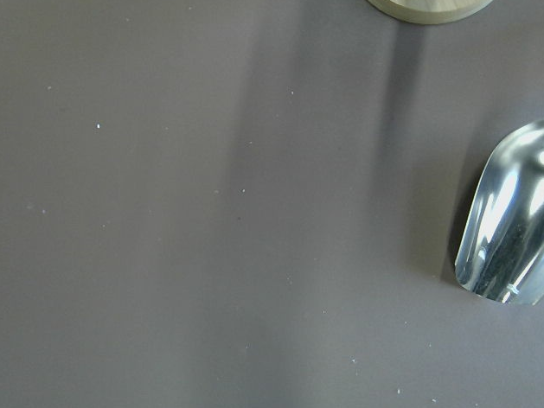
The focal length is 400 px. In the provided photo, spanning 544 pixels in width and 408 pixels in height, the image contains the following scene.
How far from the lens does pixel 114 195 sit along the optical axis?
359 millimetres

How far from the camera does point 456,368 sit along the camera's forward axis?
0.327 meters

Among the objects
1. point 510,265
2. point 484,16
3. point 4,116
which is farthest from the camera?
point 4,116

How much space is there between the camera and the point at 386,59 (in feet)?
1.155

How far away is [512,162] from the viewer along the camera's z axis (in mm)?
312

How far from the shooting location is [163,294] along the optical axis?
0.349 meters

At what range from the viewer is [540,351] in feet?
1.061

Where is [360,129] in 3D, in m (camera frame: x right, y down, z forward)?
(0.077, -0.065, 0.348)

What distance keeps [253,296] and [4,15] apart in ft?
1.178

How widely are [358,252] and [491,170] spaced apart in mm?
123

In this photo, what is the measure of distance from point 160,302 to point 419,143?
0.865ft

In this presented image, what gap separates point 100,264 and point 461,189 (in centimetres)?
32.0

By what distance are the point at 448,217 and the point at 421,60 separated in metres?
0.139

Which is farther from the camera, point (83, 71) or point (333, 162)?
point (83, 71)

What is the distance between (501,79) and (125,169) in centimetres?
33.9

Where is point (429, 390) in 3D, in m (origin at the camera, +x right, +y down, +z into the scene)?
(0.129, 0.153, 0.327)

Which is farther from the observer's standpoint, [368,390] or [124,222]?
[124,222]

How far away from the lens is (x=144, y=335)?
348 mm

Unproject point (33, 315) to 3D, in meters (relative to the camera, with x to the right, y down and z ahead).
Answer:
(-0.213, 0.099, 0.356)

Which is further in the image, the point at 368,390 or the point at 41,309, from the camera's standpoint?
the point at 41,309

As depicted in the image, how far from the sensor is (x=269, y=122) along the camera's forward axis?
0.355 meters

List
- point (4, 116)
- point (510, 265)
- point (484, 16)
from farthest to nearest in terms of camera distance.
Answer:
point (4, 116), point (484, 16), point (510, 265)

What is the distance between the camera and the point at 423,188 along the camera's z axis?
0.340 meters
